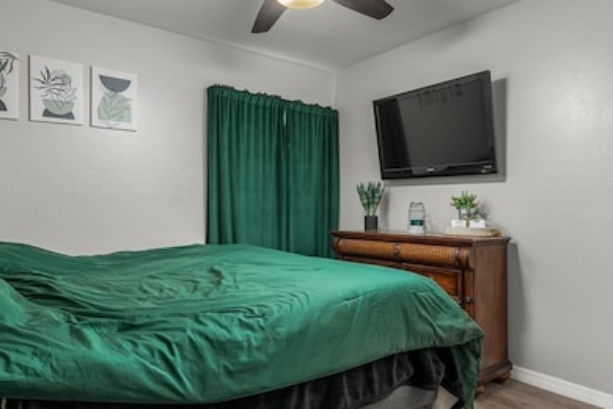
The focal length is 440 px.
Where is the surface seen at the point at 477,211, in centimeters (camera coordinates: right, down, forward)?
(124, 6, 322)

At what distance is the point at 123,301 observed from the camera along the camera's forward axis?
1.56 m

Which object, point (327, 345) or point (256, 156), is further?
point (256, 156)

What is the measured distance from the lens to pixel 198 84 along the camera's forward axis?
3.68 meters

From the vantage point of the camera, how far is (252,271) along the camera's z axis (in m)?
2.05

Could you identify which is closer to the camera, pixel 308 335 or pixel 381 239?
pixel 308 335

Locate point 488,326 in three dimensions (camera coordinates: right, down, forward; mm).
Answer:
(1169, 793, 2784)

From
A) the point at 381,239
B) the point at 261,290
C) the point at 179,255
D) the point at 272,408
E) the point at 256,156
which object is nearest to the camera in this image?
the point at 272,408

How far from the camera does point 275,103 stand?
4.02 m

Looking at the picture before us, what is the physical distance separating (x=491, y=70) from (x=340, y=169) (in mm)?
1684

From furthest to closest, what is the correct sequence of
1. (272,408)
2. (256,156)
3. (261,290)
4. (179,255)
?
(256,156) > (179,255) > (261,290) > (272,408)

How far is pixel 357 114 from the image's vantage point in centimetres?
432

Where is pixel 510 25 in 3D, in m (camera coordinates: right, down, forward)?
(1.39, -1.20, 3.12)

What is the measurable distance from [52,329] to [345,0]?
7.11 ft

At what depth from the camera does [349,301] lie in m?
1.59

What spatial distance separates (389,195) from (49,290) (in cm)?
290

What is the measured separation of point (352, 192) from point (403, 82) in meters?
1.10

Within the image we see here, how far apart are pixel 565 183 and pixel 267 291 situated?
7.11 feet

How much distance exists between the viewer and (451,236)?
9.26 feet

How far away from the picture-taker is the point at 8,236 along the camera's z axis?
2.84m

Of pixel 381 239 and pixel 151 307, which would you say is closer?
pixel 151 307

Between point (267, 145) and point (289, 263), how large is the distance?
6.09ft

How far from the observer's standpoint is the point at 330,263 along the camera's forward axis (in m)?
2.31
